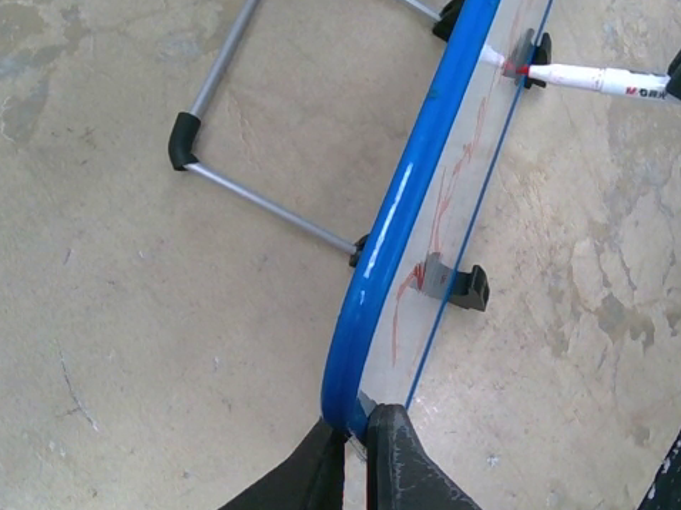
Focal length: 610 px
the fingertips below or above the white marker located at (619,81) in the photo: below
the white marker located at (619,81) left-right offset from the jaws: 0.09 m right
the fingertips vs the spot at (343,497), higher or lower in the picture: higher
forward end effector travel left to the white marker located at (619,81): 0.14 m
